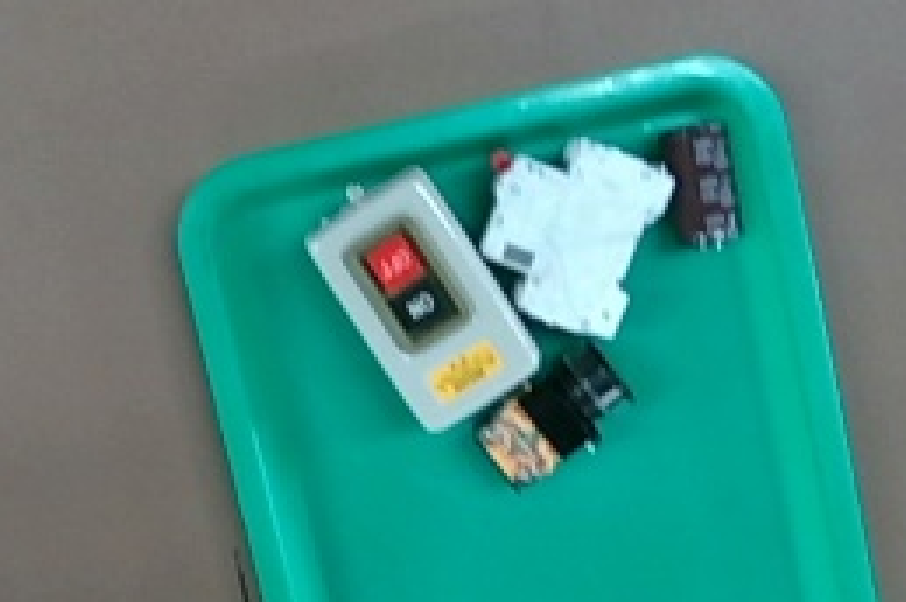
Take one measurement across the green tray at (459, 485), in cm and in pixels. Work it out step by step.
Real span ≈ 26.6 cm
Edge pixels: (245, 533), (839, 402)
Apparent span = √((839 − 245)² + (533 − 402)²) = 608 px
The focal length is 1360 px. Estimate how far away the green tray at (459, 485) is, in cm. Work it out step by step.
Distance from the camera = focal length × real span ÷ apparent span = 1360 × 26.6 ÷ 608 = 59.5 cm
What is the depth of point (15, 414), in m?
0.612
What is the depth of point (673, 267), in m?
0.602
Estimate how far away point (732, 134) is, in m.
0.583
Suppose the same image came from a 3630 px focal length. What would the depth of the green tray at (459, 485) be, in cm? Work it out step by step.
Distance from the camera = focal length × real span ÷ apparent span = 3630 × 26.6 ÷ 608 = 158.8 cm
